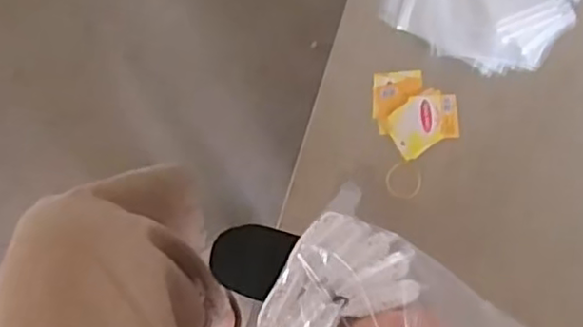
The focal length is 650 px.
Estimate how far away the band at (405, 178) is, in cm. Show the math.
Edge pixels: (403, 161), (403, 200)
Actual size ~ 3.5 cm
Apparent size = 200 - 161 = 39 px
Distance = focal length * actual size / apparent size = 650 * 3.5 / 39 = 58.3 cm
